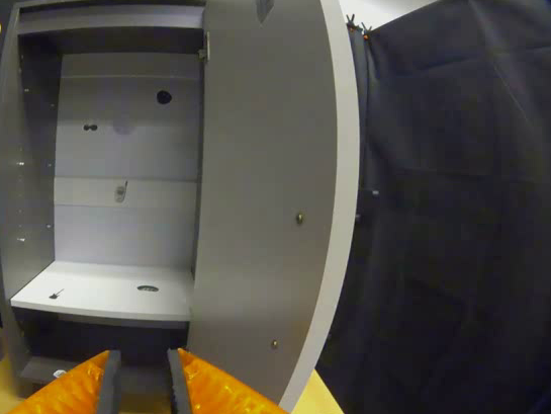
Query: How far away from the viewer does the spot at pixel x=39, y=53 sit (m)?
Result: Along the camera's viewing axis, the spot at pixel x=39, y=53 is 0.470 m out.
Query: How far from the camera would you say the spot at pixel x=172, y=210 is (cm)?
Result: The spot at pixel x=172, y=210 appears at a camera distance of 74.1 cm.
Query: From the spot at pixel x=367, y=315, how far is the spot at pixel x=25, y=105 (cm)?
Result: The distance from the spot at pixel x=367, y=315 to the spot at pixel x=25, y=105 is 119.8 cm.
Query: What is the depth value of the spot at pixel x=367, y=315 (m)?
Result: In this image, the depth of the spot at pixel x=367, y=315 is roughly 1.093 m.
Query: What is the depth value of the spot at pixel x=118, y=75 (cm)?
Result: The spot at pixel x=118, y=75 is at a depth of 66.5 cm.
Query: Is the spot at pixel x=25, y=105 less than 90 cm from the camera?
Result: Yes.
